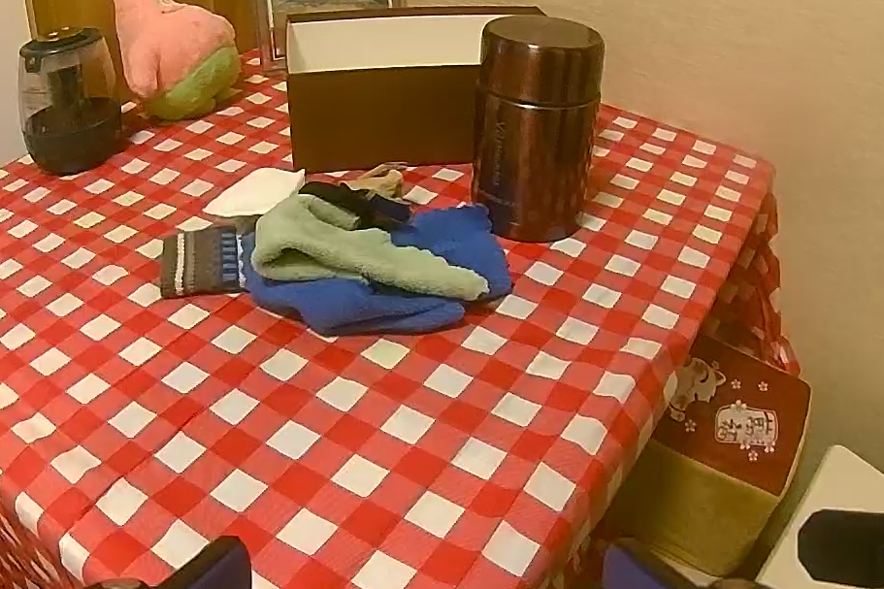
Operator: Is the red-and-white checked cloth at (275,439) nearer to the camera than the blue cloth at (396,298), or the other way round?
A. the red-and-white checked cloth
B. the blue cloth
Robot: A
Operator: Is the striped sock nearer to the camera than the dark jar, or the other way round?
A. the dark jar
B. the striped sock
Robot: B
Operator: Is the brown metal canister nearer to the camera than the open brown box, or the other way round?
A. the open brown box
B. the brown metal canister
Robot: B
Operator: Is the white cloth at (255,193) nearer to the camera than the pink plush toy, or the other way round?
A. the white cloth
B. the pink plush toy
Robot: A
